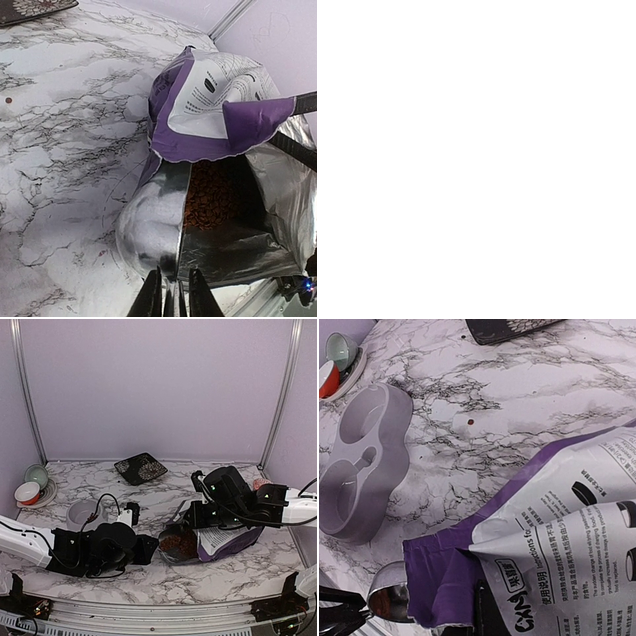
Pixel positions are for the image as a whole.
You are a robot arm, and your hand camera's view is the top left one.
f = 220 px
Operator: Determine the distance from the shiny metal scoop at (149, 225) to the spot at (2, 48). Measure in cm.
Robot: A string stretched from the shiny metal scoop at (149, 225) to the spot at (2, 48) would measure 35.2 centimeters.
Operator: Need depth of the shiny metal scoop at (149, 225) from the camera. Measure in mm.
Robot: Looking through the camera, the shiny metal scoop at (149, 225) is about 103 millimeters away.
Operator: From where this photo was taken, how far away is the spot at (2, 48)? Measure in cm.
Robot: The range from the camera to the spot at (2, 48) is 26.1 centimeters.
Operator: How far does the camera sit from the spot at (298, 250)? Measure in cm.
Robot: Measured from the camera, the spot at (298, 250) is 14.1 centimeters away.
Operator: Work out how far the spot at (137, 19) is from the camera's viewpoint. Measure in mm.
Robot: The z-distance from the camera to the spot at (137, 19) is 496 millimeters.
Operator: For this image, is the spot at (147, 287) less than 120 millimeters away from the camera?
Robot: Yes.
